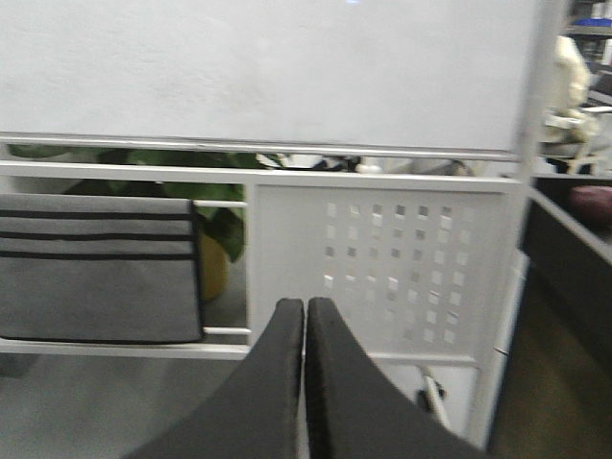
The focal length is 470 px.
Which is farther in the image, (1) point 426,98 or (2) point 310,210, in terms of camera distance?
(2) point 310,210

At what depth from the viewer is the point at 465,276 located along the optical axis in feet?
2.821

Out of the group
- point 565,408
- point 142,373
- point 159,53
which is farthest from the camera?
point 142,373

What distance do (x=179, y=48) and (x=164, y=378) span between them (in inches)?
40.74

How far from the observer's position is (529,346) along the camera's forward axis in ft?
2.899

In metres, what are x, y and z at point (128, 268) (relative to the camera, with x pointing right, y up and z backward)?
(-0.309, -0.067, -0.833)

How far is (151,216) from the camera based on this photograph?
0.794 meters

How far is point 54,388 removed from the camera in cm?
136.9

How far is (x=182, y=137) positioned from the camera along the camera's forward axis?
750 mm

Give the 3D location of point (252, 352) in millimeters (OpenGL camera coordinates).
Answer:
(-10, -23, -89)

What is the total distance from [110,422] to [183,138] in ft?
2.916

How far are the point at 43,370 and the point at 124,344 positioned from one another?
2.297ft

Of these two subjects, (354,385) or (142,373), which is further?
(142,373)

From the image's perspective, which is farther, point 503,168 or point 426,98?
point 503,168

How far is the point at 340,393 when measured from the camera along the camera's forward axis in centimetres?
7.7

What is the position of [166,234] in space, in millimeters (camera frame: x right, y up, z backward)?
(-236, -9, -807)

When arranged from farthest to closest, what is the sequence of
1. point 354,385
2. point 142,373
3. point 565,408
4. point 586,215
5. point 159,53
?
point 142,373 → point 586,215 → point 565,408 → point 159,53 → point 354,385

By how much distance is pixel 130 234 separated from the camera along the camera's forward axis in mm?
807

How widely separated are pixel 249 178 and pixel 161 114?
0.542 ft

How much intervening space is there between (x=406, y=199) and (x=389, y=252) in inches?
4.05

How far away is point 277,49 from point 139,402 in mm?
1063

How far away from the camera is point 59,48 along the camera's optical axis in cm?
69.4

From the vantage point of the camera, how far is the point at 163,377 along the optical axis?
4.668 ft
